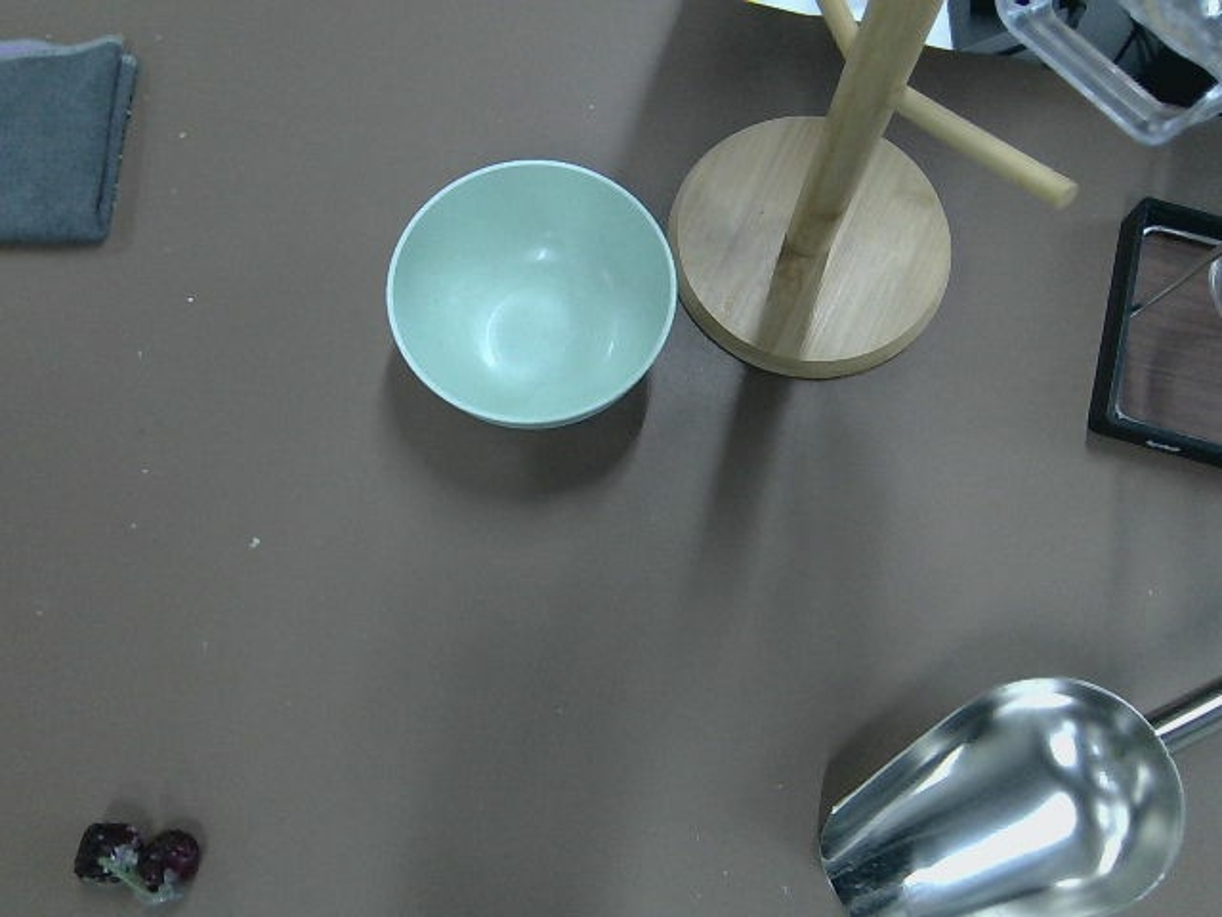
### Tapping the wooden stand at [808, 230] on its right edge sends it which way, away from the centre or toward the centre of the image?
toward the centre

### To reach the wooden stand at [808, 230] from the image centre, should the gripper move towards or away from the image's right edge?
towards

